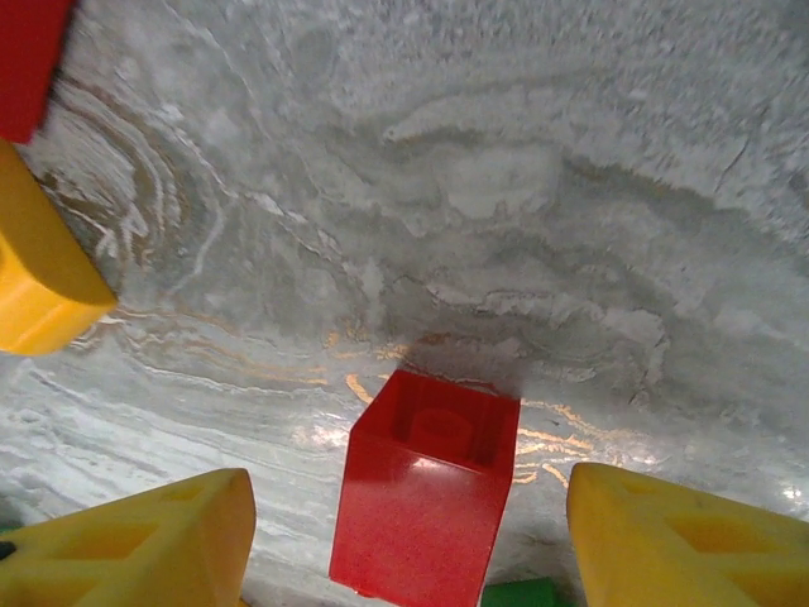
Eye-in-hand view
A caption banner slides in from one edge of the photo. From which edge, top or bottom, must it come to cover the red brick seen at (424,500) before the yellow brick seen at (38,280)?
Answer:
bottom
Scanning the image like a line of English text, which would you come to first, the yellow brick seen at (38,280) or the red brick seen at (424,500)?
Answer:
the yellow brick
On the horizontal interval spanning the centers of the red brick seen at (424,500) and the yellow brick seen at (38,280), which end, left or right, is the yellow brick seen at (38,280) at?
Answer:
left
